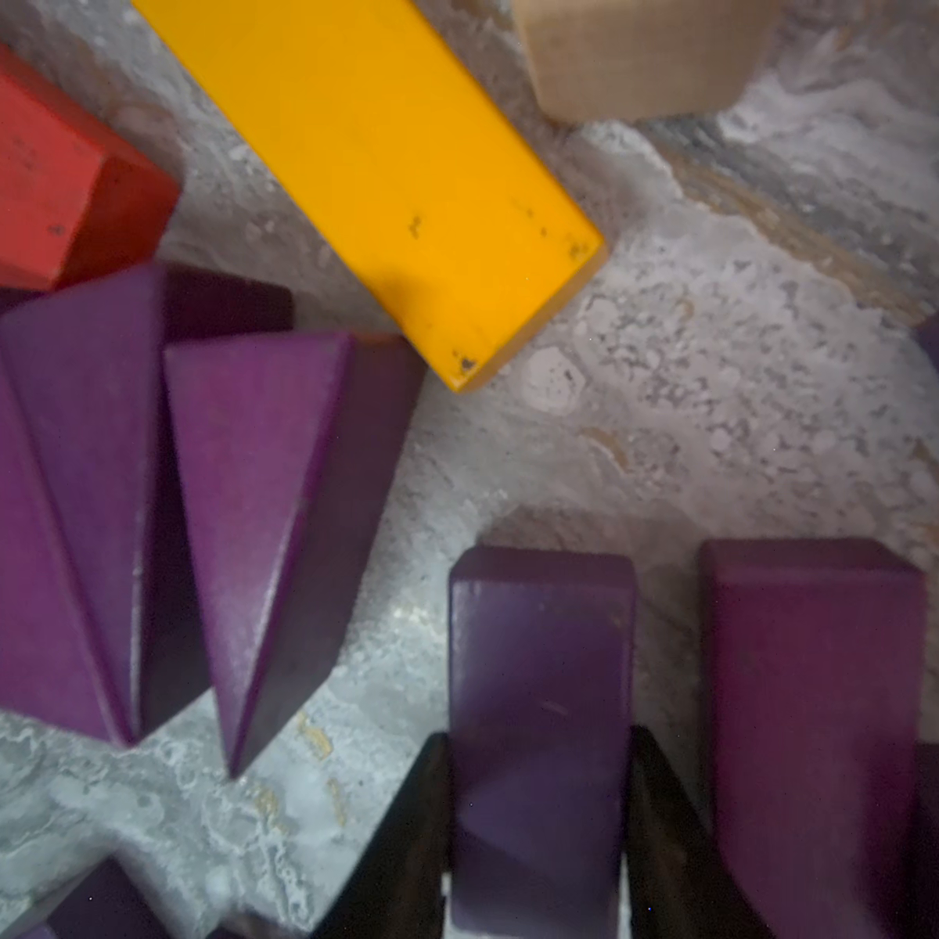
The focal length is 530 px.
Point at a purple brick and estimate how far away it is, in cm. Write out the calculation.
Pixel: (543, 608)
Endpoints: (451, 740), (627, 748)
Span in the image = sqrt((627 - 451)^2 + (748 - 740)^2) = 176 px
Real span: about 2.8 cm
Depth = focal length * real span / span in the image = 530 * 2.8 / 176 = 8.4 cm
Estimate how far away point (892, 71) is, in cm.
7.6
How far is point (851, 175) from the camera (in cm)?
7.9
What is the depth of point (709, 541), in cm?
8.8
